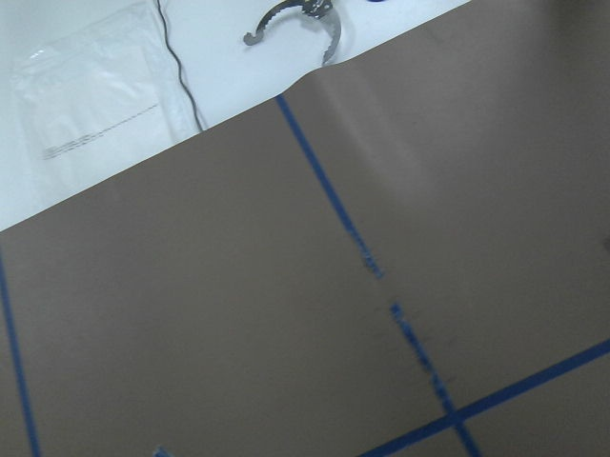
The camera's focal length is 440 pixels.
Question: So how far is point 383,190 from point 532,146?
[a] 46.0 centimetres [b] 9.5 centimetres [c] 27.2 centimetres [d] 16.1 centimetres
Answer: [d]

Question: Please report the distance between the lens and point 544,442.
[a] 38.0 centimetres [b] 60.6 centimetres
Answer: [a]

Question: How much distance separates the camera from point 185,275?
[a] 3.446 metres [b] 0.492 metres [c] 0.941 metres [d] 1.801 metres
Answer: [b]

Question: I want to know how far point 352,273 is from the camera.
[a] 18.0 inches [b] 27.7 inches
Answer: [a]

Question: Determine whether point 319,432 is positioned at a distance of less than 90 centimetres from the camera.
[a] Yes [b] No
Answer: [a]

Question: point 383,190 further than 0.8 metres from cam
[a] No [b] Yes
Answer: [a]

